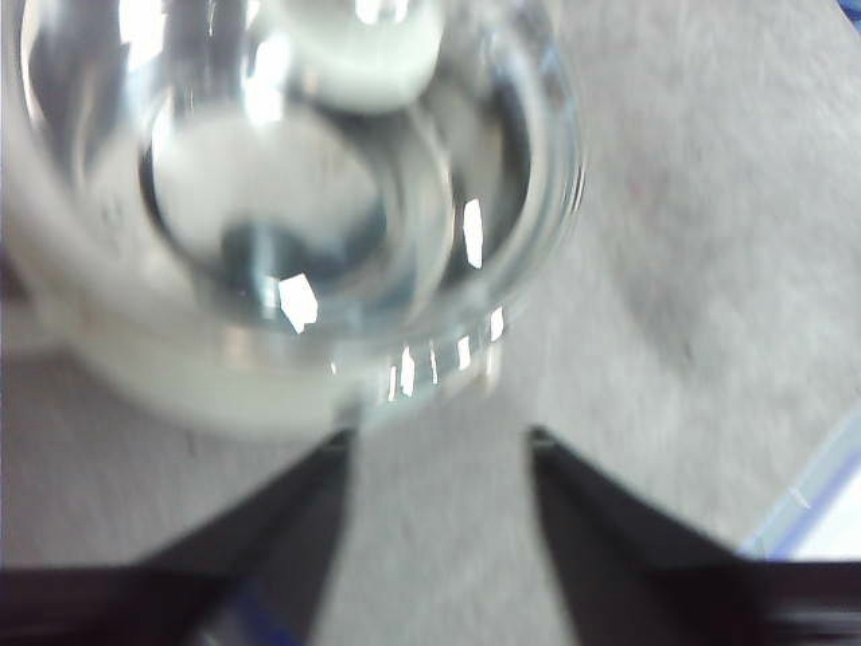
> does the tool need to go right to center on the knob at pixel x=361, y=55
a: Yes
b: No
b
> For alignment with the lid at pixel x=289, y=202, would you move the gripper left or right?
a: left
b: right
a
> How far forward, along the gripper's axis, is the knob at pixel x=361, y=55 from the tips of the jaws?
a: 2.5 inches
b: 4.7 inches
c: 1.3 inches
b
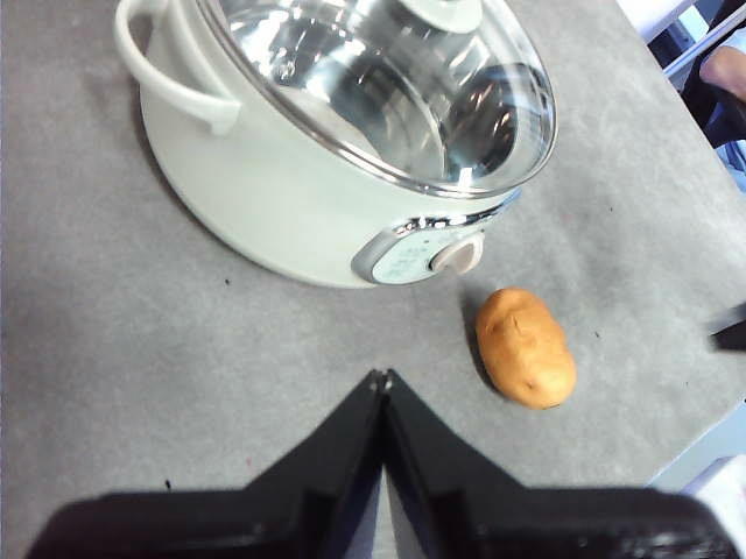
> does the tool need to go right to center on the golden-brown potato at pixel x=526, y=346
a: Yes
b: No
a
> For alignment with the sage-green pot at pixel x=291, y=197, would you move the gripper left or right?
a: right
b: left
b
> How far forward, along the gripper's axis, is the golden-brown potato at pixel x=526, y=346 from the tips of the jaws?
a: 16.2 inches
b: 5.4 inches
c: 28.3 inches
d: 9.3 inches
d
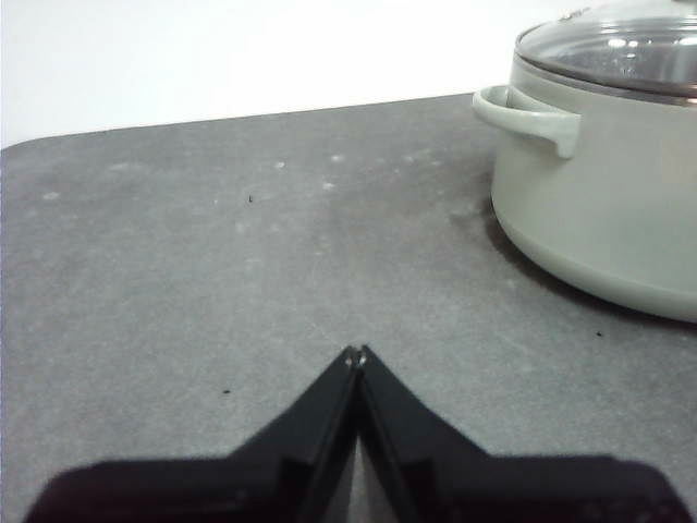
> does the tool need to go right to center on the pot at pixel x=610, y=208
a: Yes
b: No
a
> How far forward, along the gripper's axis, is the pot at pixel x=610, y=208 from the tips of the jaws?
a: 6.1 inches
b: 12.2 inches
a
